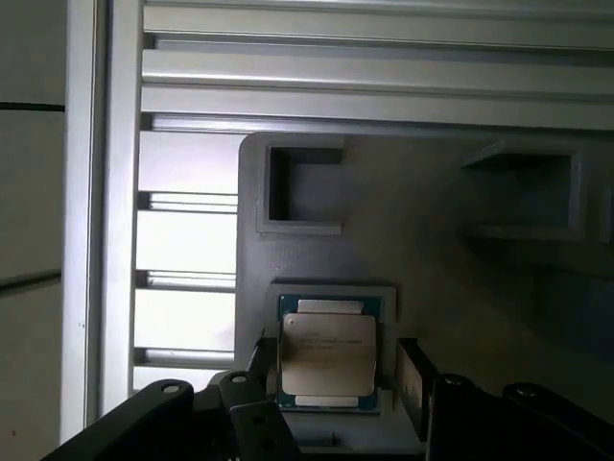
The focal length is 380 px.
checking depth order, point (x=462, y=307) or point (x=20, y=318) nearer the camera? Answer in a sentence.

Point (x=462, y=307) is nearer the lens.

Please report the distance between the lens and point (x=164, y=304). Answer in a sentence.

Its depth is about 19.2 cm.

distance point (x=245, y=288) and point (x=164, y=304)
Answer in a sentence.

I get 4.4 cm.

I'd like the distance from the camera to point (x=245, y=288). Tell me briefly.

Around 18.4 cm.

